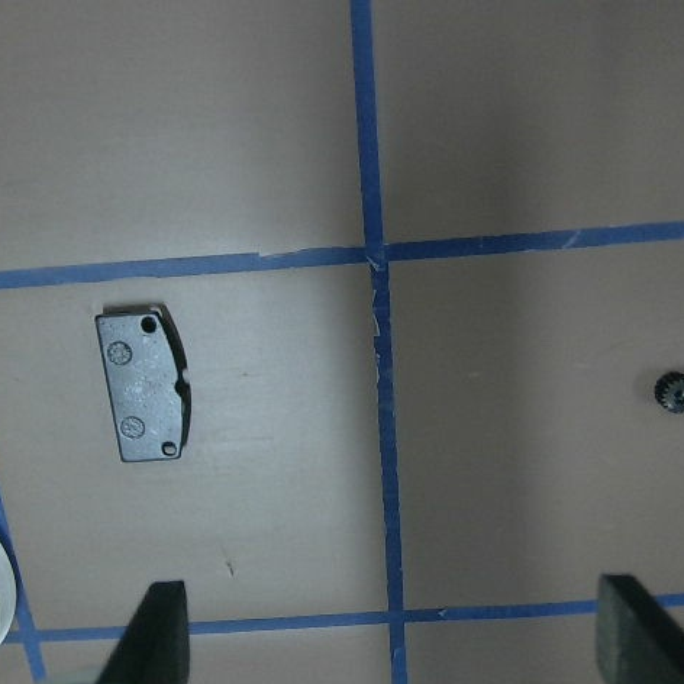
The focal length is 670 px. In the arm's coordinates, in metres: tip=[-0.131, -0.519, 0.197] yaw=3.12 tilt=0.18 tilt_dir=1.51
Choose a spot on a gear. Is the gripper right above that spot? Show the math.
Gear: at (674, 390)
Spot straight below the gripper: (362, 337)
Offset right in the picture ≈ 0.174 m
Offset up in the picture ≈ -0.033 m
Picture right, in the arm's axes = (cos(yaw), sin(yaw)) = (cos(3.12), sin(3.12)) = (-1.000, 0.022)
Picture up, in the arm's axes = (-sin(yaw), cos(yaw)) = (-0.022, -1.000)
Move = offset right × picture right + offset up × picture up = 0.174 × (-1.000, 0.022) + (-0.033) × (-0.022, -1.000) = (-0.173, 0.037) m
Goal = tip + move = (-0.131, -0.519) + (-0.173, 0.037) = (-0.304, -0.482) m
Length of the move = √((-0.173)² + 0.037²) = 0.177 m
Lined up (within 0.02 m)? 0.177 ≥ 0.02, so no
